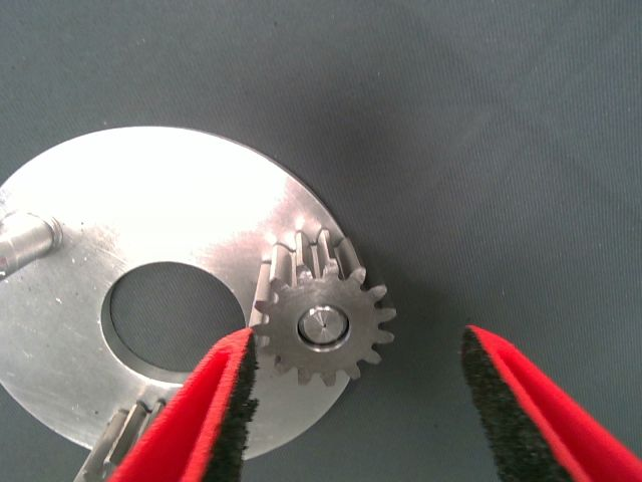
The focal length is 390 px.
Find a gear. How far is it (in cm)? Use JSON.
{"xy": [317, 320], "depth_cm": 10.8}
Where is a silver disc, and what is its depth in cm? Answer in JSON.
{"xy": [136, 196], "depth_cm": 12.1}
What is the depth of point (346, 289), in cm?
10.5
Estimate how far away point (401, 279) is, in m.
0.144
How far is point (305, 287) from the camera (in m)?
0.104
